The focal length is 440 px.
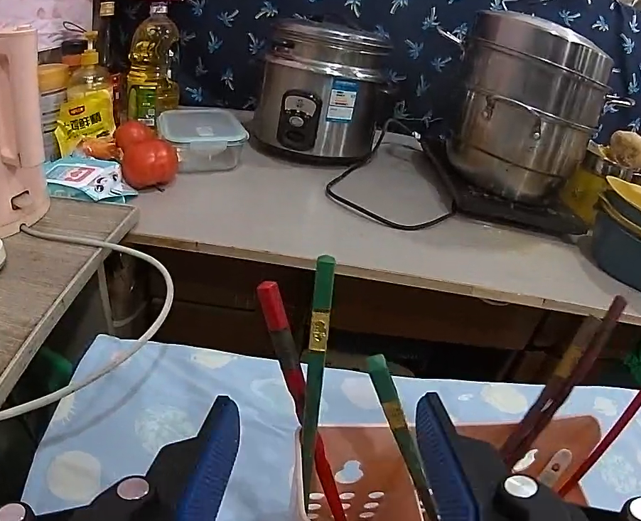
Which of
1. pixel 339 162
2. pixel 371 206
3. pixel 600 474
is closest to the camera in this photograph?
pixel 600 474

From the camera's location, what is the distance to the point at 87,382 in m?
0.333

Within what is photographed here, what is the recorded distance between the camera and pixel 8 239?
42.3 centimetres

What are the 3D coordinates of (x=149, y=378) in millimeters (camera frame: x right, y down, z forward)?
(-162, 109, 380)

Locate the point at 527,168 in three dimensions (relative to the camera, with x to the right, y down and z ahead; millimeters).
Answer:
(352, -162, 678)

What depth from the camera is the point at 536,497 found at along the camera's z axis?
0.067 metres

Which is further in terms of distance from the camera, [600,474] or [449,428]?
[600,474]

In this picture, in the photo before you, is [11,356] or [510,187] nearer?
[11,356]

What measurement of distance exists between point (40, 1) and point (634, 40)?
1361mm

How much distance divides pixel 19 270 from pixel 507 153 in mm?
719

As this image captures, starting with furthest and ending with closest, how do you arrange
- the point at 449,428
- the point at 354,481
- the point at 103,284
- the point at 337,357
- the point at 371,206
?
the point at 337,357, the point at 371,206, the point at 103,284, the point at 354,481, the point at 449,428

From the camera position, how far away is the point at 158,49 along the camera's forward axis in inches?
28.59

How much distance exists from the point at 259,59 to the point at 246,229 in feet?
2.000

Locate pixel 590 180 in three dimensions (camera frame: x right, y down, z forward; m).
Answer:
(0.575, -0.180, 0.796)

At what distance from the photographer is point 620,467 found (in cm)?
34.3

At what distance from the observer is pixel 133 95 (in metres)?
0.756

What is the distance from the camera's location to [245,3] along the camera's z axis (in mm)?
891

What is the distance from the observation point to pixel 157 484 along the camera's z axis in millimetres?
77

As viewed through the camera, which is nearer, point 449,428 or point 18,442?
point 449,428

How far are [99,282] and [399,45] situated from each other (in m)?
0.815

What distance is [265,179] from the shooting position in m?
0.722

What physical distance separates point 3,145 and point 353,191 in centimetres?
54.1

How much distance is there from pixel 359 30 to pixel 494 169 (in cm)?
35.1
